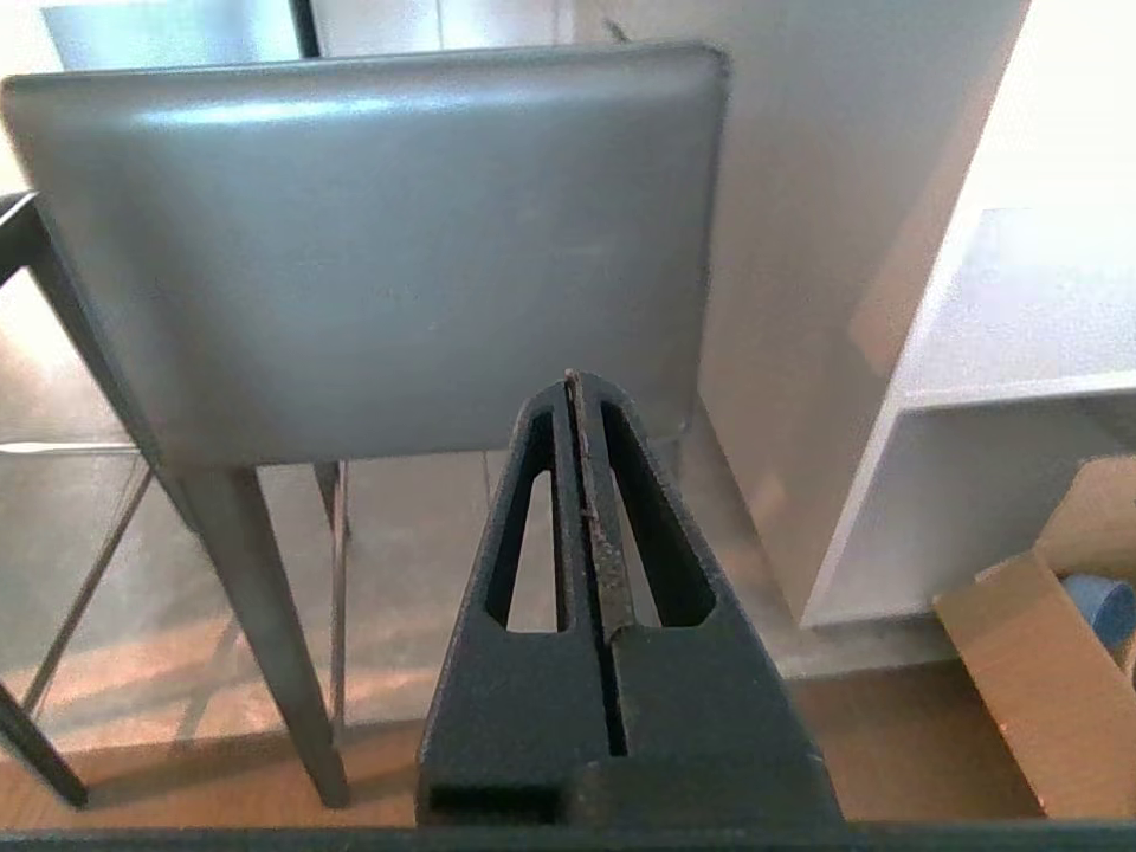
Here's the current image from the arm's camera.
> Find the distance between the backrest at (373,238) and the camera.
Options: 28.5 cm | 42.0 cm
42.0 cm
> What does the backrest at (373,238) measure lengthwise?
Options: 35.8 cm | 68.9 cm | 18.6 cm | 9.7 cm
35.8 cm
